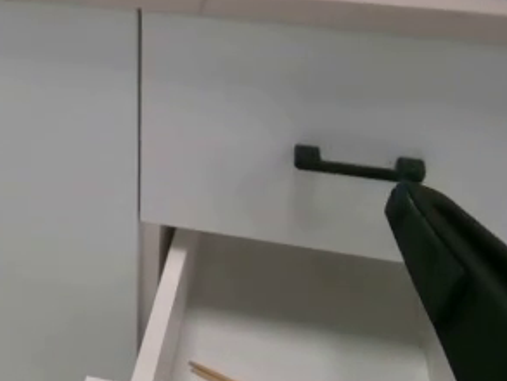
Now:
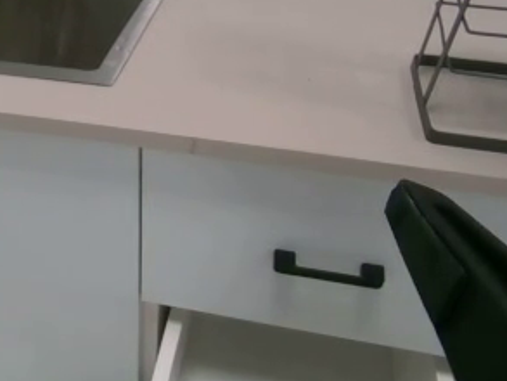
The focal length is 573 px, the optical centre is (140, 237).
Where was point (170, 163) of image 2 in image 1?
[175, 28]
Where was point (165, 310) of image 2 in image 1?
[168, 233]
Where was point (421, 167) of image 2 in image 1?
[480, 13]
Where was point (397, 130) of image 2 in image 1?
out of view
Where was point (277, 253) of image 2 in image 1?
[298, 149]
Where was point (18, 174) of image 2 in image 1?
out of view
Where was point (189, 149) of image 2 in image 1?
[197, 5]
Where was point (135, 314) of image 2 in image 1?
[135, 237]
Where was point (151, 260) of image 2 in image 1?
[152, 166]
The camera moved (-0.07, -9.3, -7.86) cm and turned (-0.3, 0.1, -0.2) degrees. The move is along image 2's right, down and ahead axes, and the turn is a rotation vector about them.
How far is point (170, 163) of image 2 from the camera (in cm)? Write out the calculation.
Same point in image 1: (175, 28)
Lens distortion: small
Without the rotation = (175, 28) rotated by (0.3, -0.1, 0.2) degrees = (175, 25)
Disparity in y = 25 - 163 = -138 px
Pixels from centre = 25 - 237 = -212 px
Depth = (focal length * move down - pixels from centre * move ahead) / disparity = (573 * (-9.3) - (-212) * (-7.86)) / (-138) = (-5328.9 - 1666.32) / (-138) = -6995.22 / (-138) = 50.7 cm
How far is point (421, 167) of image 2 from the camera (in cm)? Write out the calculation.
Same point in image 1: (480, 13)
Lens distortion: small
Without the rotation = (480, 13) rotated by (0.3, -0.1, 0.2) degrees = (480, 11)
Disparity in y = 11 - 167 = -156 px
Pixels from centre = 11 - 237 = -226 px
Depth = (focal length * move down - pixels from centre * move ahead) / disparity = (573 * (-9.3) - (-226) * (-7.86)) / (-156) = (-5328.9 - 1776.36) / (-156) = -7105.26 / (-156) = 45.5 cm
